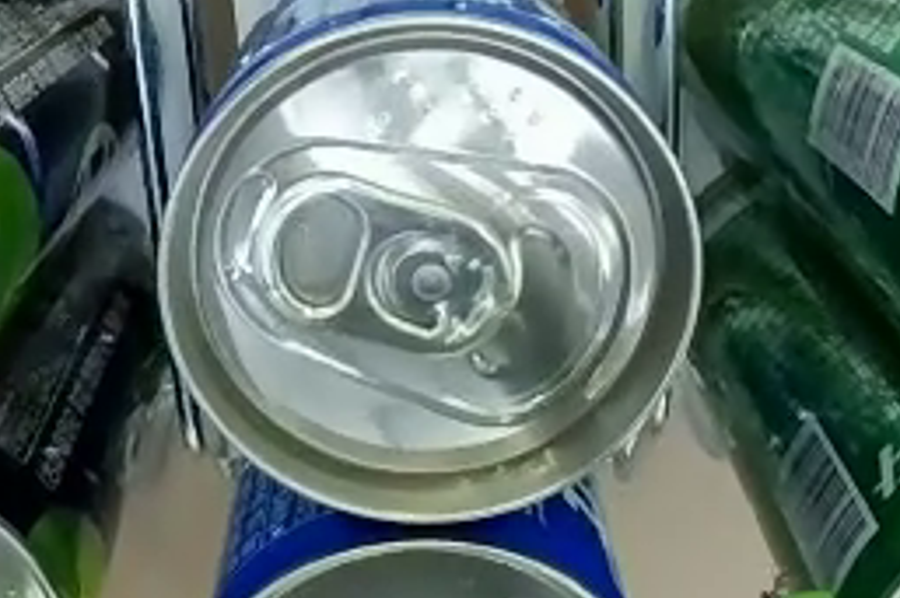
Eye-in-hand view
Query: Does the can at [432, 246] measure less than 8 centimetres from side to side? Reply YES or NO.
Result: YES.
